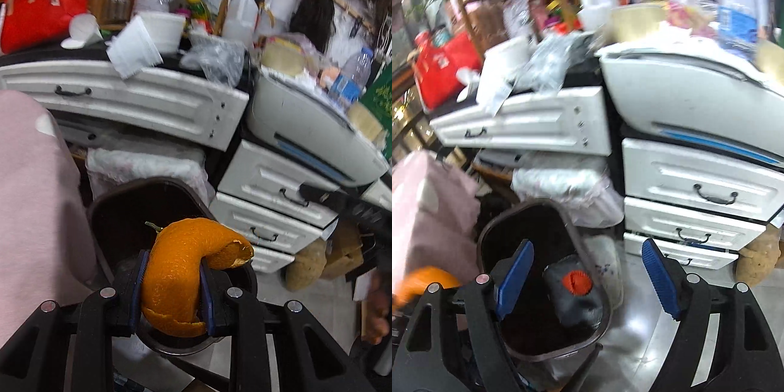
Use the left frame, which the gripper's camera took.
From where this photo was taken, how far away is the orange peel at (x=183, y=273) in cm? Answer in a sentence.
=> Seen from the camera, the orange peel at (x=183, y=273) lies at a depth of 8.4 cm.
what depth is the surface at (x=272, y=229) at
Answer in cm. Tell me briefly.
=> The depth of the surface at (x=272, y=229) is 64.3 cm.
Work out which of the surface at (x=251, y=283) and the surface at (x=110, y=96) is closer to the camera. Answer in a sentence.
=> Comparing the surface at (x=251, y=283) and the surface at (x=110, y=96), the smaller distance from the camera belongs to the surface at (x=251, y=283).
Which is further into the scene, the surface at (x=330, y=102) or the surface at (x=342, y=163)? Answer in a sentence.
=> In this photo, of the surface at (x=330, y=102) and the surface at (x=342, y=163), the more distant one is the surface at (x=342, y=163).
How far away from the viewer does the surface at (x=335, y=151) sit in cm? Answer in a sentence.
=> The photo places the surface at (x=335, y=151) at a depth of 37.3 cm.
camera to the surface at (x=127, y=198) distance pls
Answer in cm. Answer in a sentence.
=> Judging by eye, the surface at (x=127, y=198) is 37.0 cm from the camera.
